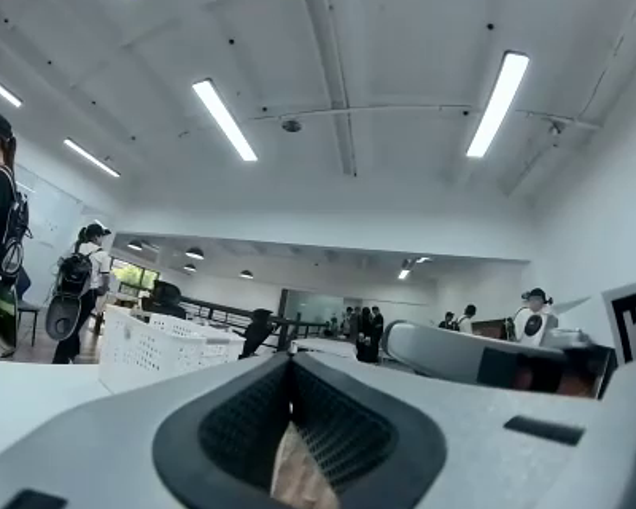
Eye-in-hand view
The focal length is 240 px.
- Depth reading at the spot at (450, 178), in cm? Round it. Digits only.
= 353
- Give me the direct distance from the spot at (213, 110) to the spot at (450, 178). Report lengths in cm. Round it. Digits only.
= 351
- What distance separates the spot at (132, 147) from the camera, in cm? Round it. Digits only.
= 381
